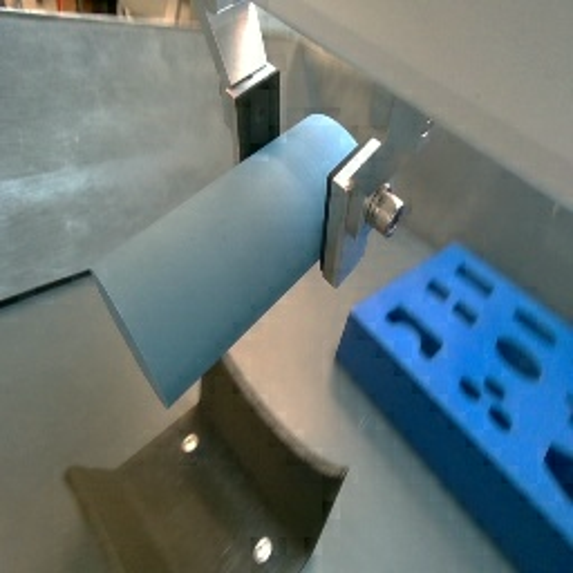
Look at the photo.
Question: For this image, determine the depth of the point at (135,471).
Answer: I'd say 23.8 centimetres.

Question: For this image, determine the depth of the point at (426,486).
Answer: I'd say 28.6 centimetres.

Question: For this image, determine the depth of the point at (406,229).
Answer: I'd say 57.0 centimetres.

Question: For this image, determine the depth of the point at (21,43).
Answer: I'd say 34.2 centimetres.

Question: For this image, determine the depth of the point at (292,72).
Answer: I'd say 60.8 centimetres.

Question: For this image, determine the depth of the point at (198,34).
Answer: I'd say 48.5 centimetres.

